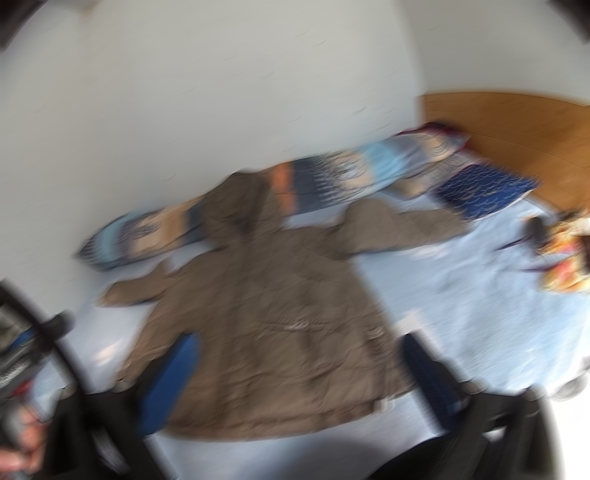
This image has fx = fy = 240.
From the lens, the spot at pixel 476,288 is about 36.2 cm away.
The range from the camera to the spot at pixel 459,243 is 49.9 cm.
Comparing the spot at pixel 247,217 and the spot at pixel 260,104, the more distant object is the spot at pixel 260,104.
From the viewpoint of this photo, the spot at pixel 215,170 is 127.5 cm away.
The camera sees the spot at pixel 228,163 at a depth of 126.7 cm.
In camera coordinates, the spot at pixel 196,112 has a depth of 112.1 cm.
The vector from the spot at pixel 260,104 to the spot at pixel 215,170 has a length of 44.3 cm.
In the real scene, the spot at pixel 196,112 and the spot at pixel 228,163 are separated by 35.4 cm, point to point.
